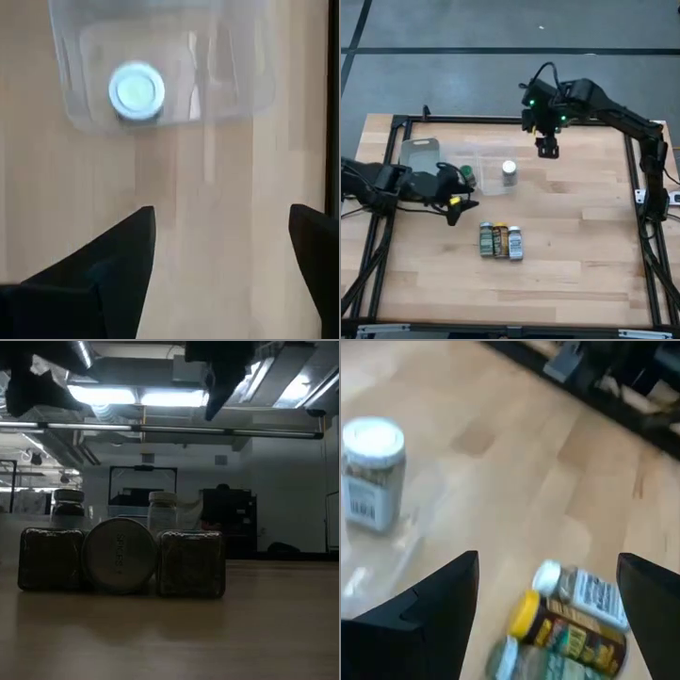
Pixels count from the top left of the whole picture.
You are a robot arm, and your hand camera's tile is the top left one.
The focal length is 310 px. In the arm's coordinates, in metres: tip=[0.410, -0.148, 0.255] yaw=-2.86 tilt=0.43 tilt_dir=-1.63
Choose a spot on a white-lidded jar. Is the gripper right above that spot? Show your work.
White-lidded jar: pixel (136, 91)
Going straight down, the gripper lands at: (171, 194)
Offset right in the image: about -0.038 m
Offset up in the image: about 0.087 m
Image right, in the arm's axes = (cos(yaw), sin(yaw)) = (cos(-2.86), sin(-2.86)) = (-0.961, -0.278)
Image up, in the arm's axes = (-sin(yaw), cos(yaw)) = (0.278, -0.961)
Move = offset right * image right + offset up * image up = -0.038 * (-0.961, -0.278) + 0.087 * (0.278, -0.961) = (0.061, -0.073) m
Target = tip + move = (0.410, -0.148) + (0.061, -0.073) = (0.471, -0.221) m
Distance to move = sqrt(0.061^2 + (-0.073)^2) = 0.095 m
Lined up (within 0.02 m)? 0.095 >= 0.02, so no
